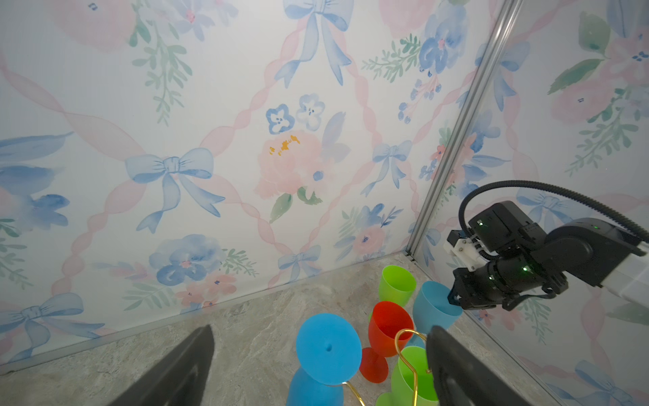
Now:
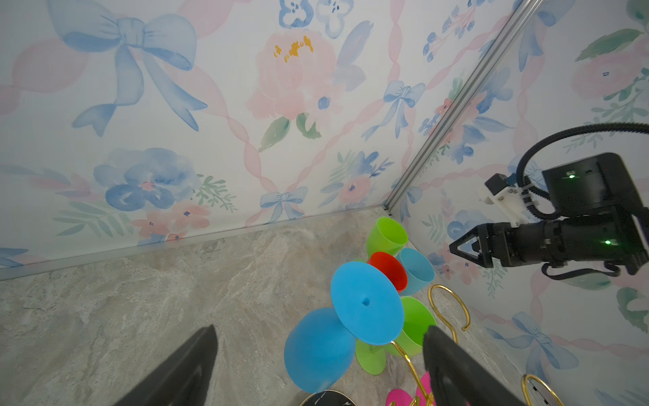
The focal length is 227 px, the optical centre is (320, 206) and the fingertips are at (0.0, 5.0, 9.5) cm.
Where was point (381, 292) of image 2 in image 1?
[343, 337]
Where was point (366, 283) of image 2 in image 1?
[329, 331]
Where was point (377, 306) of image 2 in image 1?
[338, 350]
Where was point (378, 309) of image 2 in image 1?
[338, 353]
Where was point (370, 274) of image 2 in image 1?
[334, 323]
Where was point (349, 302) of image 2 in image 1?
[313, 350]
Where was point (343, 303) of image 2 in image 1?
[305, 349]
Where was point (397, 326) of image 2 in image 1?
[353, 367]
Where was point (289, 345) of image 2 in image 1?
[289, 399]
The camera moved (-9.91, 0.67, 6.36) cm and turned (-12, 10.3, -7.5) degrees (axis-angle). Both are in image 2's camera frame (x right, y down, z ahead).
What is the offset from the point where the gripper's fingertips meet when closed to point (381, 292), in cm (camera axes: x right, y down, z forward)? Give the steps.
Match in image 1: (343, 337)
Lens distortion: small
Without the rotation = (343, 337) rotated by (12, -10.3, 7.5) degrees = (289, 279)
Shift in x = 289 - 381 = -92 px
Pixels from centre = 289 - 320 = -31 px
Depth = (focal length × move right - pixels from centre × move ahead) / shift = (227 × (-9.91) - (-31) × 6.36) / (-92) = (-2249.57 - (-197.16)) / (-92) = -2052.41 / (-92) = 22.3 cm
Right of the camera ≈ 6.0 cm
Down from the camera ≈ 7.8 cm
From the fingertips = (right, down, depth) - fingertips = (6.0, 7.8, 22.3) - (0.0, 5.0, 9.5) = (6.0, 2.8, 12.8) cm
Between the fingers? no
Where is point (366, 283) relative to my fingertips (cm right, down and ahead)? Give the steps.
Match in image 1: (329, 331)
Lens distortion: small
Without the rotation = (329, 331) rotated by (12, -10.3, 7.5) degrees = (277, 274)
Shift in x = 277 - 366 = -89 px
Pixels from centre = 277 - 320 = -43 px
Depth = (focal length × move right - pixels from centre × move ahead) / shift = (227 × (-9.91) - (-43) × 6.36) / (-89) = (-2249.57 - (-273.48)) / (-89) = -1976.09 / (-89) = 22.2 cm
Right of the camera ≈ 4.5 cm
Down from the camera ≈ 7.0 cm
From the fingertips = (right, down, depth) - fingertips = (4.5, 7.0, 22.2) - (0.0, 5.0, 9.5) = (4.5, 2.0, 12.7) cm
Between the fingers? no
